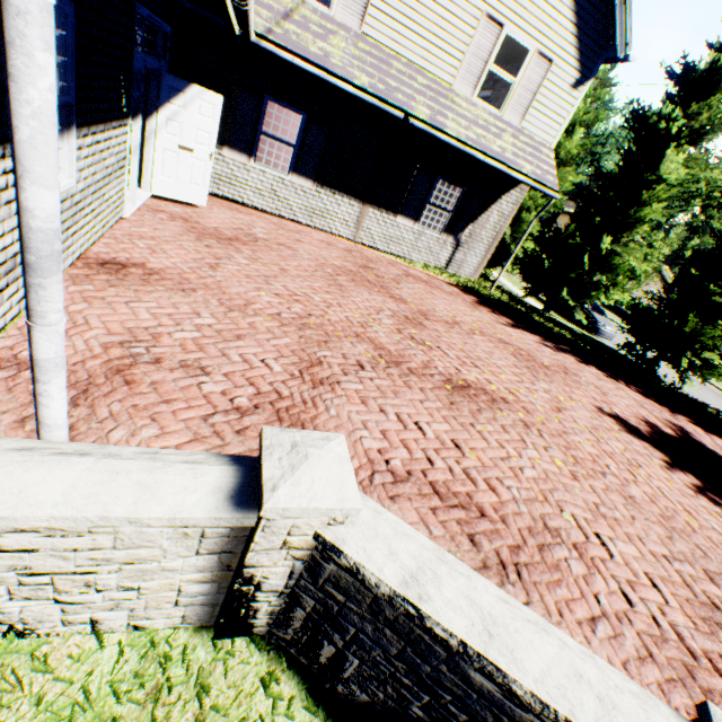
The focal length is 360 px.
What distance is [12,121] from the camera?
105 cm

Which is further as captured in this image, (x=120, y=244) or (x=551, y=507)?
(x=120, y=244)

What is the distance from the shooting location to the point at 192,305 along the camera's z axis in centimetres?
480

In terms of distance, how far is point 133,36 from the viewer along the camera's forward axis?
5.00 metres

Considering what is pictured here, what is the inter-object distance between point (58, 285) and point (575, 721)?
2.64m

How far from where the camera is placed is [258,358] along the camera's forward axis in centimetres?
432

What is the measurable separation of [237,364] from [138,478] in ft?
8.62

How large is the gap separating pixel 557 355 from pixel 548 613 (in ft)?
22.7

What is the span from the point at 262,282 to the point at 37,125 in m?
5.22

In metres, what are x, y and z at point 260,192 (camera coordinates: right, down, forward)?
(-2.73, -4.56, 9.76)

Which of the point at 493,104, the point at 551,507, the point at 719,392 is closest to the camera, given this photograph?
the point at 551,507

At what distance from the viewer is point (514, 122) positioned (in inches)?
401

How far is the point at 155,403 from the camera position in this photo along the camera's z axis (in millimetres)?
3201

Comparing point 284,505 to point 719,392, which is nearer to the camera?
point 284,505

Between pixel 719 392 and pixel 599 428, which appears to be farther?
pixel 719 392

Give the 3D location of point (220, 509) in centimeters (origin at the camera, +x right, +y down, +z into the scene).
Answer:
(-62, 66, 160)

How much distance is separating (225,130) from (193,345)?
24.1ft

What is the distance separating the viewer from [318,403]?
395cm

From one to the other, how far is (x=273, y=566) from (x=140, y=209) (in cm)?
763

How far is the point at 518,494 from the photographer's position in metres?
3.70

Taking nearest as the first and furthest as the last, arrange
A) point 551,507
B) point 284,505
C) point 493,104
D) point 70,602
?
point 284,505 → point 70,602 → point 551,507 → point 493,104

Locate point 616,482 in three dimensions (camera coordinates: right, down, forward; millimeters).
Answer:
(3332, 1581, 4707)

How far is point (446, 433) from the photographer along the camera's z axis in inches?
166
